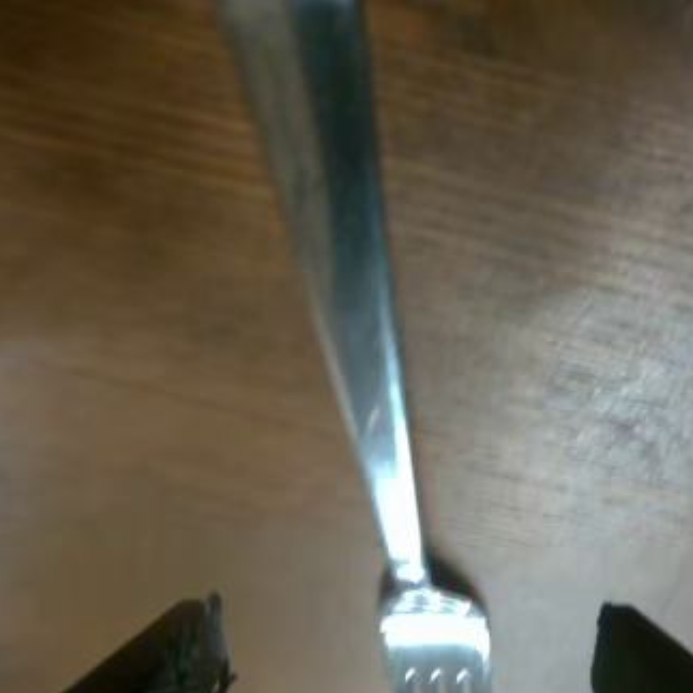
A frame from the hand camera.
1. Move the jaws to point at the fork: how far each way (cm)?
Left 1.3 centimetres, then up 7.4 centimetres
2. Tell me the distance from the viewpoint to the fork. (Unit: cm)
9.2 centimetres
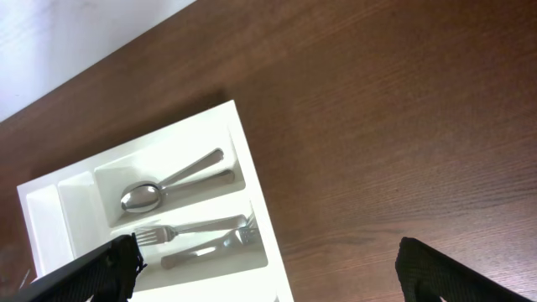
3. Tell me the distance from the viewpoint to the metal spoon at (143, 195). (Unit: cm)
43.1 centimetres
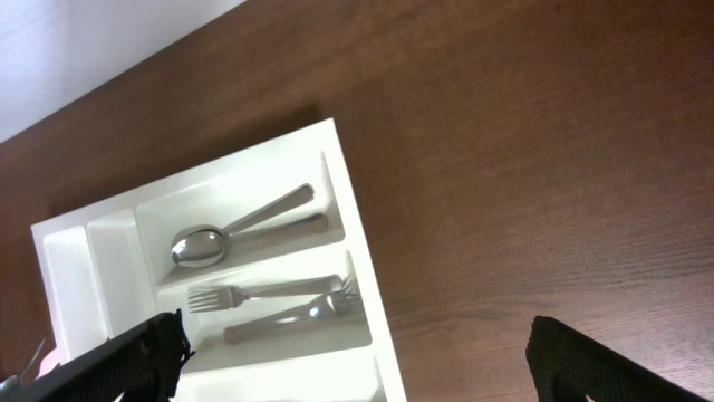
4. Tell me the distance from the viewpoint to the metal spoon at (202, 241). (Unit: cm)
42.5 centimetres
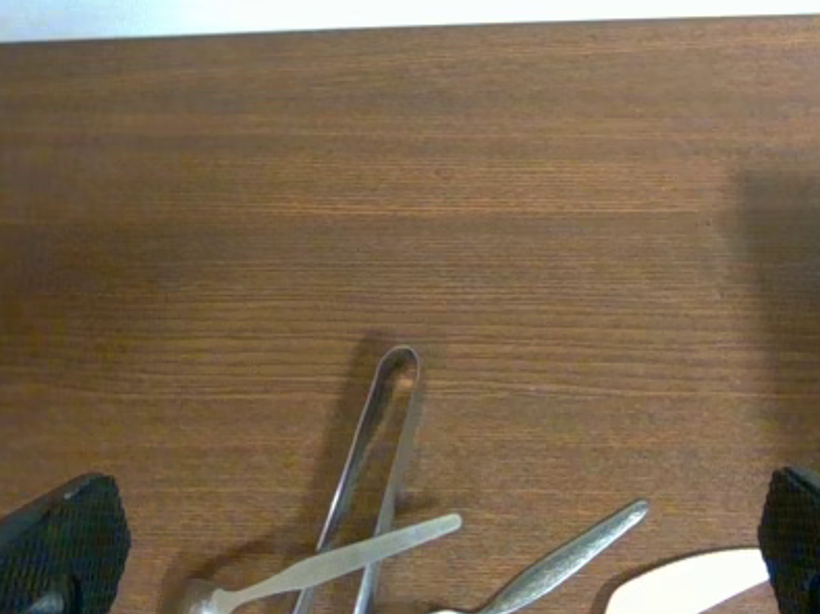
5. Tell me the distance from the viewpoint to the thin metal utensil at (401, 357). (Unit: cm)
34.0 centimetres
